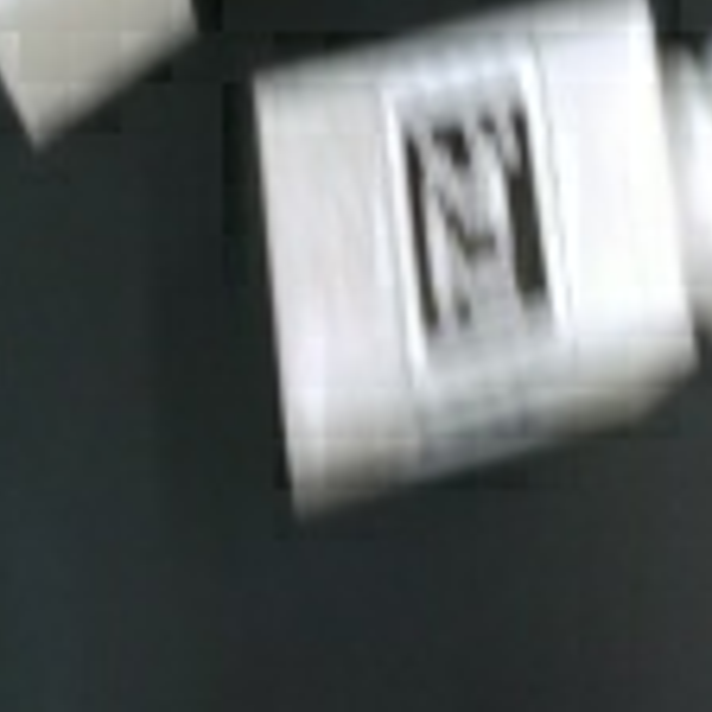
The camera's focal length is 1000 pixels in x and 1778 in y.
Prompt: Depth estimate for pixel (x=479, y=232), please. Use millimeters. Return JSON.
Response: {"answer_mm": 149}

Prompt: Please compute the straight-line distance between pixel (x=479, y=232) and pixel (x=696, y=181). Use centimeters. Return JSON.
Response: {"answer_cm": 3.7}

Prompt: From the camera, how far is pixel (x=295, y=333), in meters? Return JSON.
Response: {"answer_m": 0.146}

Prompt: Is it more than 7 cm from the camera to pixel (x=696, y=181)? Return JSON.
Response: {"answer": true}

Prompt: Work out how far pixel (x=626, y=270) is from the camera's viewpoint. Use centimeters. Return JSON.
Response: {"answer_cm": 14.9}

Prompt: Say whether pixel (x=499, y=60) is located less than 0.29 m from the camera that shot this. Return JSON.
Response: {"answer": true}

